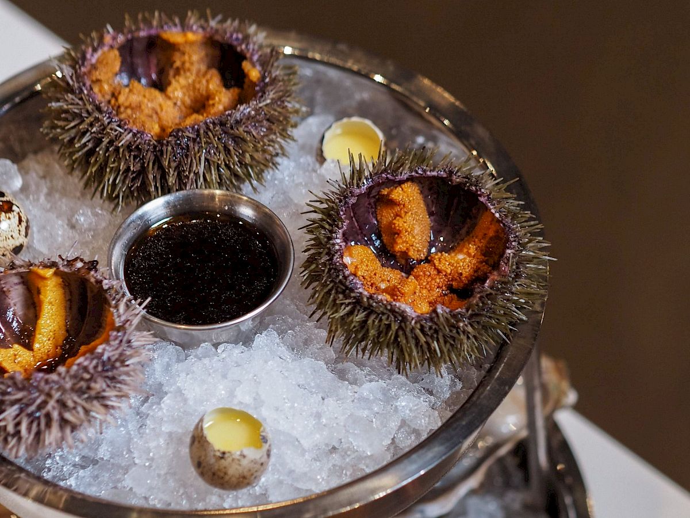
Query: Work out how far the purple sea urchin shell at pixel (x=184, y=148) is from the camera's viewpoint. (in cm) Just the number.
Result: 35.4
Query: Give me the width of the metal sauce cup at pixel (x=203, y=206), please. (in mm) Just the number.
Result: 60
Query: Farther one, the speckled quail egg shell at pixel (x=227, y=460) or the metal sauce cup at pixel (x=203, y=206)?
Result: metal sauce cup
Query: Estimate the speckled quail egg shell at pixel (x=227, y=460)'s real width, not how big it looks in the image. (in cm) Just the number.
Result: 2.3
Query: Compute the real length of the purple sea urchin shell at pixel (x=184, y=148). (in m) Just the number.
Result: 0.086
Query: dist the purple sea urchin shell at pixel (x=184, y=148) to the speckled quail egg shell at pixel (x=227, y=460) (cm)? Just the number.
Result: 10.7
